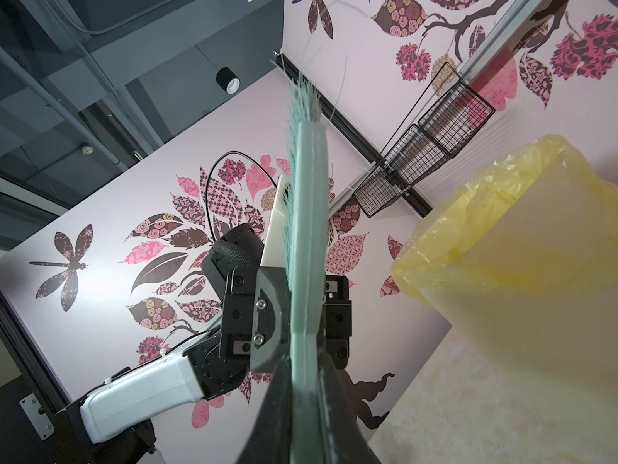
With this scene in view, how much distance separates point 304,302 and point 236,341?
146 mm

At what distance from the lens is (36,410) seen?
2.027 ft

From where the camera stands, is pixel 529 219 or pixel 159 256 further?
pixel 159 256

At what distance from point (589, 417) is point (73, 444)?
56.6 centimetres

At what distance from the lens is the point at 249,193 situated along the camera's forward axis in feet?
2.609

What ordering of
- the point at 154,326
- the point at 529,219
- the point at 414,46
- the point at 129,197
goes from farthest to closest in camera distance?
the point at 129,197 > the point at 154,326 > the point at 414,46 > the point at 529,219

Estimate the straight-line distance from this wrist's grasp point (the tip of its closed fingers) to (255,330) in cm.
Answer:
9.5

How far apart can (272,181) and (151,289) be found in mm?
427

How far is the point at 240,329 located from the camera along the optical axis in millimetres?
201

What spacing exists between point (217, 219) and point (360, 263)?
44.5 centimetres

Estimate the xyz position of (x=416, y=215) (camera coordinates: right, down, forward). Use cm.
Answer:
(34.7, -5.2, 84.5)

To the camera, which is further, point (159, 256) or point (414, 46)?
point (159, 256)

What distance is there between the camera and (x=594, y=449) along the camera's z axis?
31.7 cm

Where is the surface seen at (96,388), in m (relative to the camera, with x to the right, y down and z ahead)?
(-0.280, 0.193, 0.345)

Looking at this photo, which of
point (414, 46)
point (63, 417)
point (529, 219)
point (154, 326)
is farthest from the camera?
point (154, 326)

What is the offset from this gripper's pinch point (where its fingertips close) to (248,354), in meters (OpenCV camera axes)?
(-0.043, 0.040, 0.103)

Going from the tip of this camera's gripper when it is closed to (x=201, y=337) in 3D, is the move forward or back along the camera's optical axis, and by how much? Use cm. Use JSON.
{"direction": "forward", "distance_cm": 21.2}

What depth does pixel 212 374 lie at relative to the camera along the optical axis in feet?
0.912

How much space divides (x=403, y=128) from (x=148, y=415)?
0.763 m

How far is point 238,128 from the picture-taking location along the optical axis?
2.738ft

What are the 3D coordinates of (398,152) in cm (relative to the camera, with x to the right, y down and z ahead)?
(25.8, -21.6, 74.7)

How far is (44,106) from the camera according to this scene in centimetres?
169.6

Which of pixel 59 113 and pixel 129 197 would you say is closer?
pixel 129 197

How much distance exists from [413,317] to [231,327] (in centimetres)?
69.9

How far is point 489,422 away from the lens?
1.421 ft

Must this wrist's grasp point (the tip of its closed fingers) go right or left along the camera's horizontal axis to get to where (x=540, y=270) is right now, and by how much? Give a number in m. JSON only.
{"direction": "right", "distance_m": 0.226}

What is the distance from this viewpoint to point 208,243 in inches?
29.33
